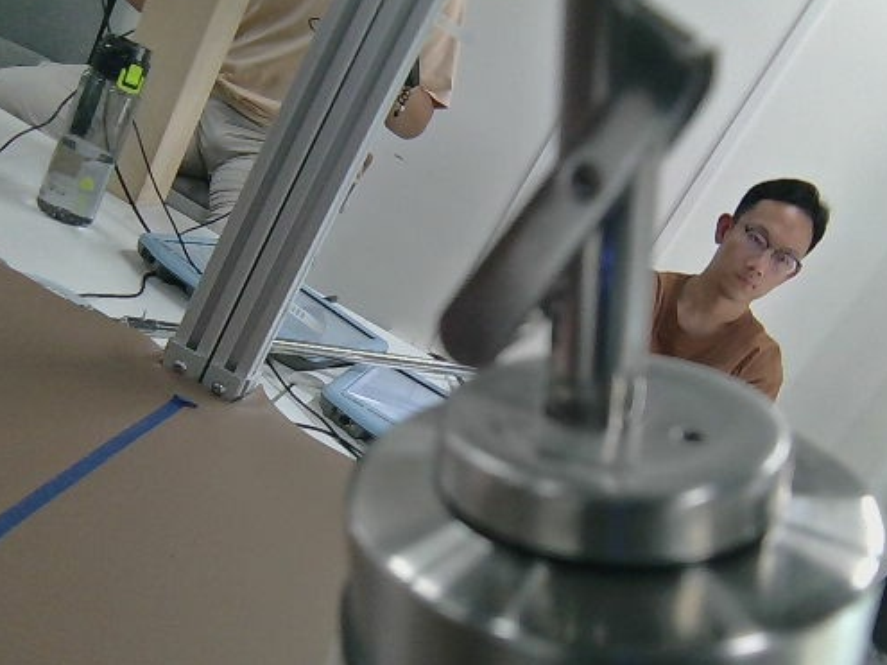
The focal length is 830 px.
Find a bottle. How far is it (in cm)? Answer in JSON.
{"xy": [108, 95], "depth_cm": 99.9}
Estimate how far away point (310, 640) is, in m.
0.453
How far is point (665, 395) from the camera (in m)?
0.182
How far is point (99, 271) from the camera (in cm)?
97.2
